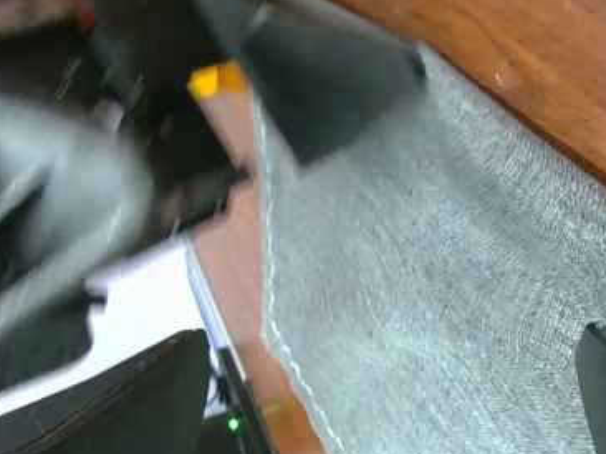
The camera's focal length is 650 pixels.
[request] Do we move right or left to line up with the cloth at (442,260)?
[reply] Right.
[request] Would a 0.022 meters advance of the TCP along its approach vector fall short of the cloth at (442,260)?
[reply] Yes.
